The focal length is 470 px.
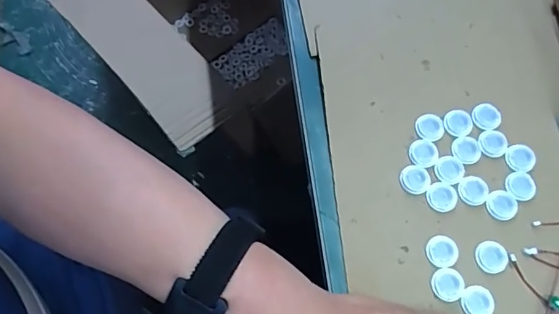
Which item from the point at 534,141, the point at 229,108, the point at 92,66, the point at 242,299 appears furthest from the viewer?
the point at 92,66

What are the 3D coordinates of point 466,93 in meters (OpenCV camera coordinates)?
(0.157, -0.053, 0.395)

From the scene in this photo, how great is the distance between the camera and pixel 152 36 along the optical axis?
2.988ft

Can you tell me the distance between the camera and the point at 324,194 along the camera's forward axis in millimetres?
362

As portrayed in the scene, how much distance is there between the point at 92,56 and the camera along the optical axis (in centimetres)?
119.6

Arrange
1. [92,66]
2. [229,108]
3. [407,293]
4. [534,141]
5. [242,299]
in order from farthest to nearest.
[92,66]
[229,108]
[534,141]
[407,293]
[242,299]

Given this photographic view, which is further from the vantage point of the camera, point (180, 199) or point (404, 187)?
point (404, 187)

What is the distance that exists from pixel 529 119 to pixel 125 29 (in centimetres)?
74.4

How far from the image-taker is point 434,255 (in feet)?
1.130

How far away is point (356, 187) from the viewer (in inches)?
14.36

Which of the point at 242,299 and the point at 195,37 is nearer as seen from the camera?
the point at 242,299

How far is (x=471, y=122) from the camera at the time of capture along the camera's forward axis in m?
0.382

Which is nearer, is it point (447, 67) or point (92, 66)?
point (447, 67)

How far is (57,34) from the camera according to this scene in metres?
1.230

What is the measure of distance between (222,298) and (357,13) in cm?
27.1

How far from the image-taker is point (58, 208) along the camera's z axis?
10.90 inches

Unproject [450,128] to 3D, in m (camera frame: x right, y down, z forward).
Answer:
(0.138, -0.023, 0.380)

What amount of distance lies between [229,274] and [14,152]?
0.143 m

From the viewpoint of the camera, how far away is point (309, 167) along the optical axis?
0.370 meters

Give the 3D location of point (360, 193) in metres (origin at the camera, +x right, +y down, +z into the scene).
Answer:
(0.062, 0.028, 0.363)

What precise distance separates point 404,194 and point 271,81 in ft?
2.841

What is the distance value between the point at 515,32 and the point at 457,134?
0.120 meters
